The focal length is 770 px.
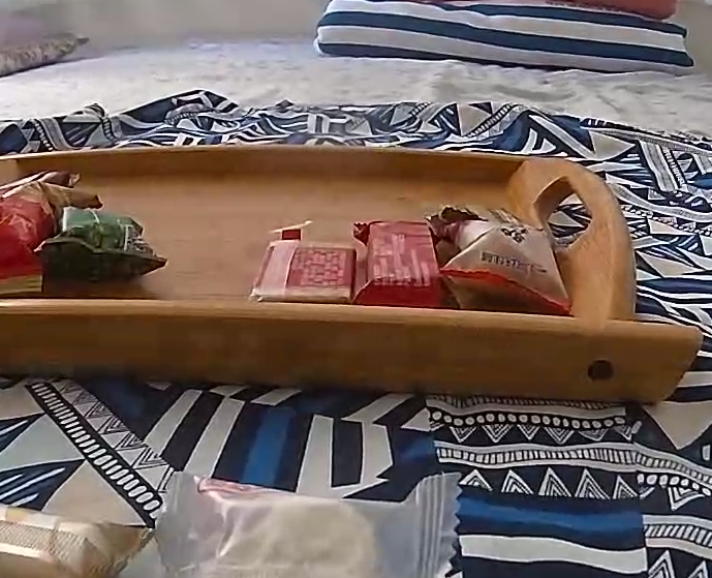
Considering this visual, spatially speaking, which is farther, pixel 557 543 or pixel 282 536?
pixel 557 543

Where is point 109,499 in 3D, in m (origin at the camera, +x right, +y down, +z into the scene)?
(-0.063, 0.052, 0.183)

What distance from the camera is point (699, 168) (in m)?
0.504

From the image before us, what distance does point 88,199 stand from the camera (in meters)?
0.347

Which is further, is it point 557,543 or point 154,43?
point 154,43

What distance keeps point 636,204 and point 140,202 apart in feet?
0.964

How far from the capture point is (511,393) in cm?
23.3

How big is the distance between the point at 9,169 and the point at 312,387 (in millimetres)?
327

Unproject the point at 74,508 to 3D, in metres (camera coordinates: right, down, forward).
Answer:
(-0.072, 0.053, 0.180)

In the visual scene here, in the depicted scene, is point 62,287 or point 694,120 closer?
point 62,287

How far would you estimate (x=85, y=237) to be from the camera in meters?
0.285

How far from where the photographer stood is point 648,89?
1.043 meters

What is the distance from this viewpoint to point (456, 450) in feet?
0.679

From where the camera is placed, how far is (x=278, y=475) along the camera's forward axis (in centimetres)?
19.6

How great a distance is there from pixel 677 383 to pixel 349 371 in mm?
102

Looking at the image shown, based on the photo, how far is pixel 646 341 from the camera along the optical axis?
0.221 meters

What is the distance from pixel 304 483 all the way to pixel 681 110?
2.818 feet

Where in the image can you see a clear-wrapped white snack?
(292, 570)
